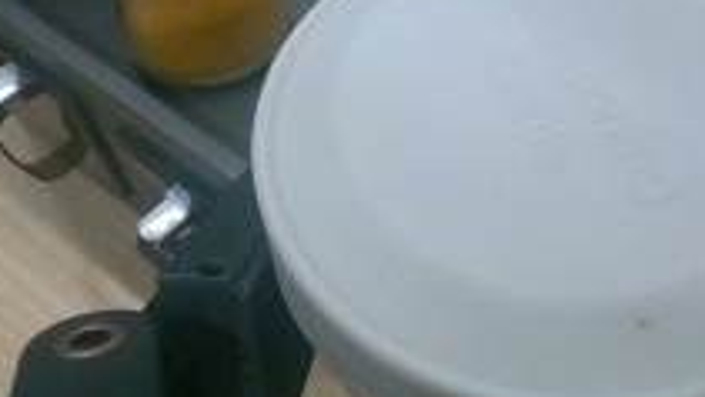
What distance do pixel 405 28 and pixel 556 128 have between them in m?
0.019

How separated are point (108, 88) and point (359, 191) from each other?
222mm

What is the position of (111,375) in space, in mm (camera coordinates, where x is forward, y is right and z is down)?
(67, -20, 15)

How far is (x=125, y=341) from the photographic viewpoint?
0.233ft

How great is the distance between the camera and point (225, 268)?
2.97 inches

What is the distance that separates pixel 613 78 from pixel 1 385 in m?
0.337

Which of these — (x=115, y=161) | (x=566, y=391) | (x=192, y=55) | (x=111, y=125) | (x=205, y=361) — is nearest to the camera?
(x=566, y=391)

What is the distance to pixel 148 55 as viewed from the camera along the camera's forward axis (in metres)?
0.274

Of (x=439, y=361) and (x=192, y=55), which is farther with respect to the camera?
(x=192, y=55)

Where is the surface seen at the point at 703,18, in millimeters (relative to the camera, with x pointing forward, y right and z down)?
(69, 36, -18)

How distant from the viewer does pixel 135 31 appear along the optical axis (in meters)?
0.270

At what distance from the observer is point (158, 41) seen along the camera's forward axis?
0.266 metres

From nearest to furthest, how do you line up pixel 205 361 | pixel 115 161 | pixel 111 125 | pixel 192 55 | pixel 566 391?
pixel 566 391, pixel 205 361, pixel 192 55, pixel 111 125, pixel 115 161

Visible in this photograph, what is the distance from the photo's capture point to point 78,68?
0.273 m

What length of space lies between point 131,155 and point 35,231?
0.133 meters

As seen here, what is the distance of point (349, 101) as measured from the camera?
69 mm

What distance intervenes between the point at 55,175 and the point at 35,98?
3.7cm

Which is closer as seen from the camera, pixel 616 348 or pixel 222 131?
pixel 616 348

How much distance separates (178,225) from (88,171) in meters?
0.126

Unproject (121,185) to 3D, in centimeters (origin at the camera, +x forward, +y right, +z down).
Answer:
(34.4, -10.0, -0.7)

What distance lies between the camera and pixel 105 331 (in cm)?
7.3

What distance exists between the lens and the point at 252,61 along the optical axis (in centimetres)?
27.7
